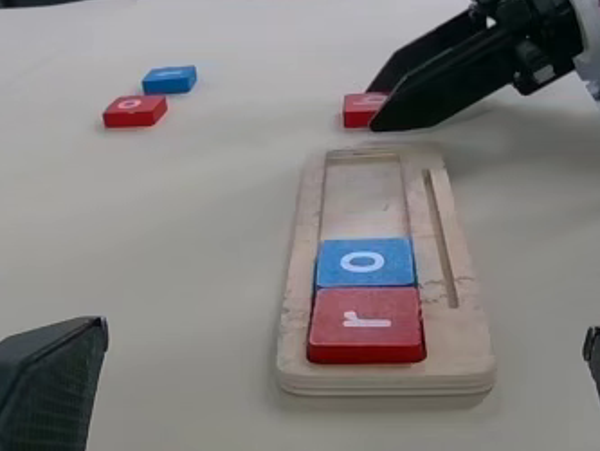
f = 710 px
Checking point (422, 159) against point (465, 412), the farther from the camera turns out to be point (422, 159).
In this image, the depth of point (460, 107) is roughly 34 cm.
Between point (348, 157) and point (474, 224), the one lying at greater depth is point (348, 157).
In this image, the depth of point (206, 435) is roughly 18 cm.
The z-distance from the camera to point (478, 36) is 32 cm.
